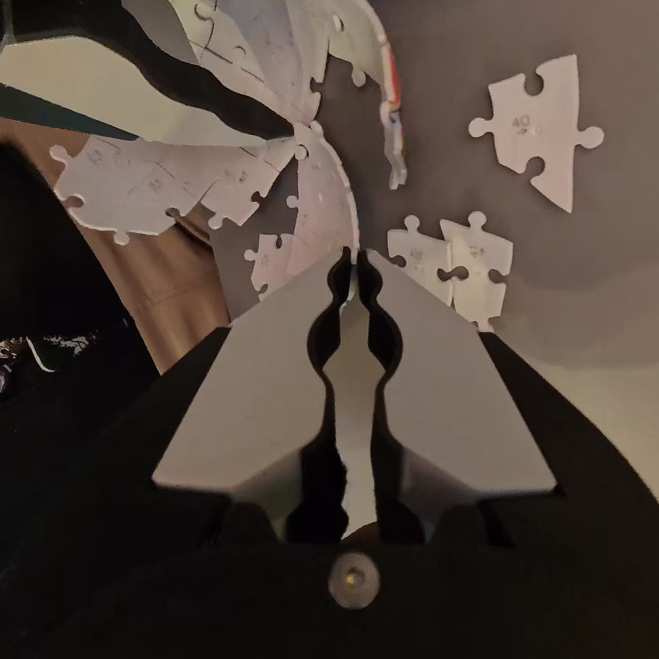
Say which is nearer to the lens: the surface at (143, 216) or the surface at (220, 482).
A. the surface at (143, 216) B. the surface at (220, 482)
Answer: B
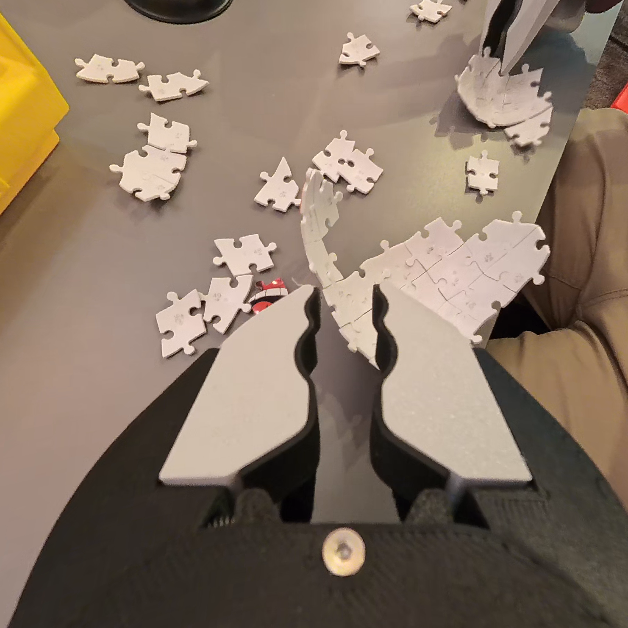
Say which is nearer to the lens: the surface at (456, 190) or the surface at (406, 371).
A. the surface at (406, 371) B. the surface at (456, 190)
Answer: A
